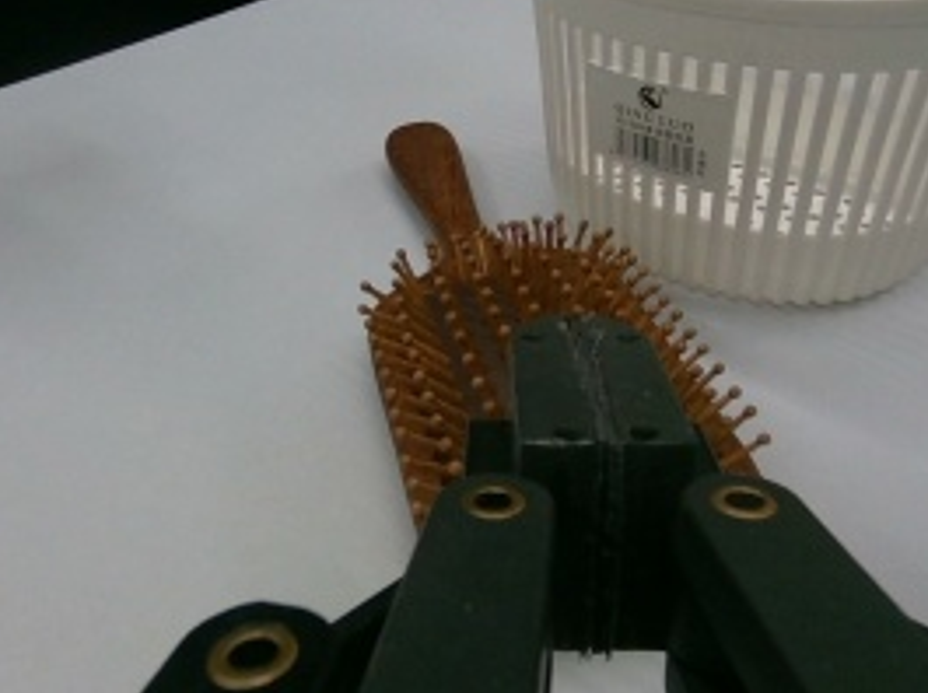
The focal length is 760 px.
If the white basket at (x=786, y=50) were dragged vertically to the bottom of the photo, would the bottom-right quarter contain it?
Yes.
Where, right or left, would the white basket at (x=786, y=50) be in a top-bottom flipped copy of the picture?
Right.
